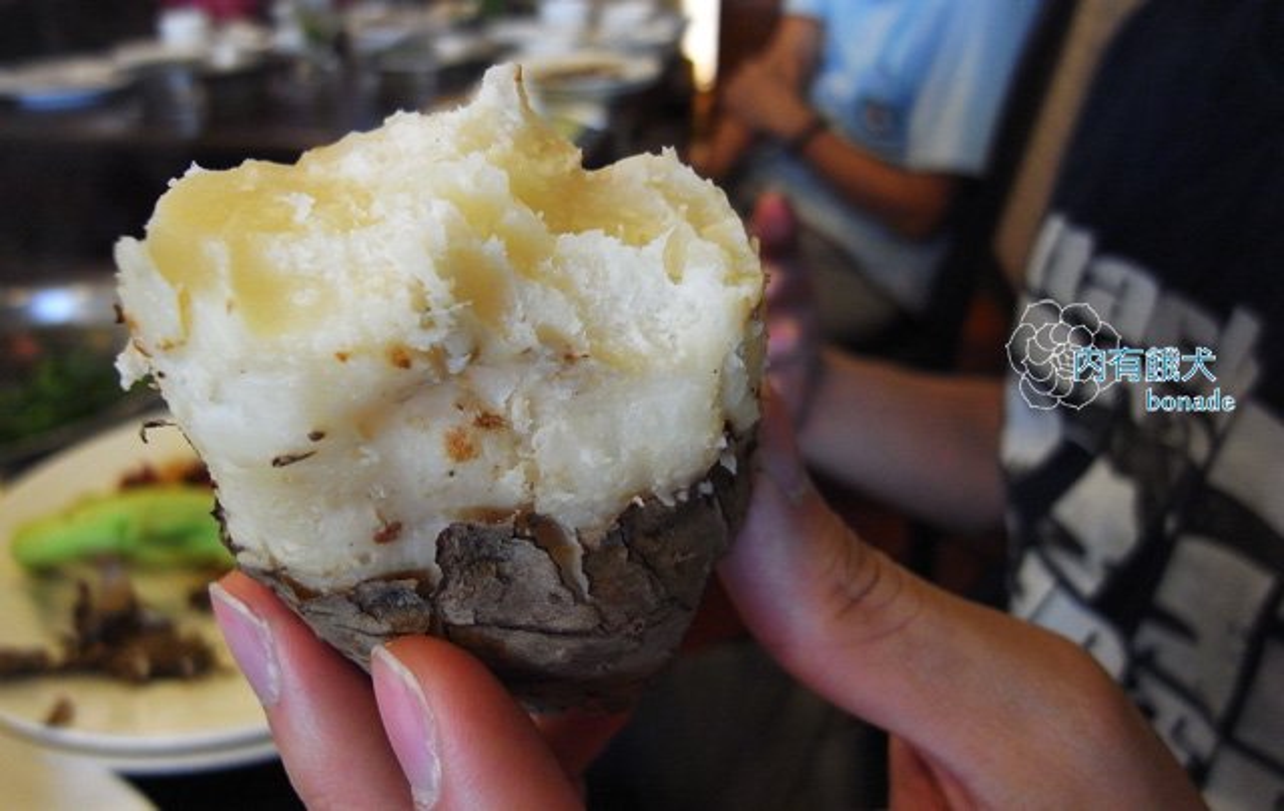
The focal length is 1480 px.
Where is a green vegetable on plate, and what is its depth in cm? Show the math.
Location: (129, 530)
Edge pixels: (13, 538), (217, 524)
Span in the image = sqrt((217 - 13)**2 + (538 - 524)**2) = 204 px
Actual span ~ 5.5 cm
Depth = focal length * actual span / span in the image = 1480 * 5.5 / 204 = 39.9 cm
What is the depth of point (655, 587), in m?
0.23
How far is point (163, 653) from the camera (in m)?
0.35
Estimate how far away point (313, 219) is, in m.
0.22
